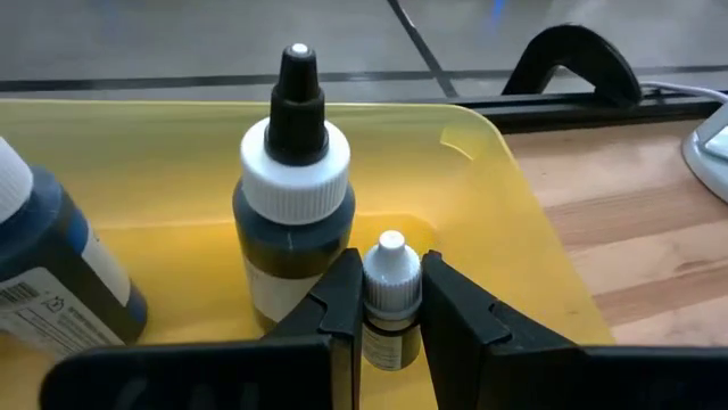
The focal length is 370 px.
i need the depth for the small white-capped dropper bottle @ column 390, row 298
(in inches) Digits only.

3.5

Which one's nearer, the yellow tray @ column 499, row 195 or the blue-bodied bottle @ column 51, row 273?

blue-bodied bottle

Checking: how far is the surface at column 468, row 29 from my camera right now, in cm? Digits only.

229.5

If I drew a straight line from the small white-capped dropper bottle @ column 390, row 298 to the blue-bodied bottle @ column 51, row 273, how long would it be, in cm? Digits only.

9.1

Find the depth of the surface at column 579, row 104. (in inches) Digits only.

11.2

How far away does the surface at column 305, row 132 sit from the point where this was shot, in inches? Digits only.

3.3

